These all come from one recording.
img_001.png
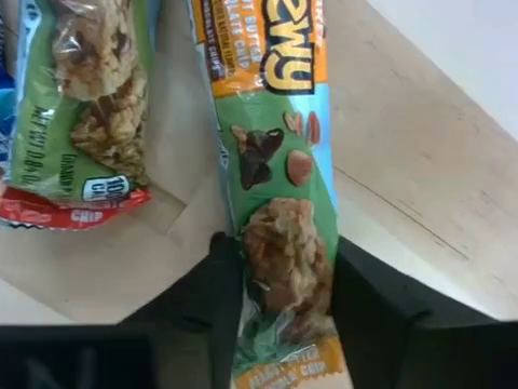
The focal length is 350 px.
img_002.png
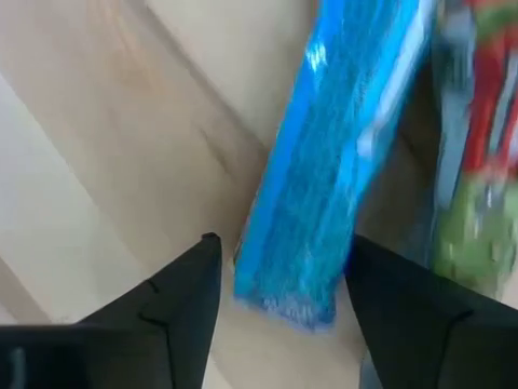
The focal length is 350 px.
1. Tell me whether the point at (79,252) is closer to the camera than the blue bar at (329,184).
No.
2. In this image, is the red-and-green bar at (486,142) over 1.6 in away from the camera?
Yes.
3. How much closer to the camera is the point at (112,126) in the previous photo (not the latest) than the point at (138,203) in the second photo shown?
1.5 in.
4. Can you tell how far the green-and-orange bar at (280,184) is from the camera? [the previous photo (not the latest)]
3.4 in.
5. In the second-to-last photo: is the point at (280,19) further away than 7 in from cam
No.
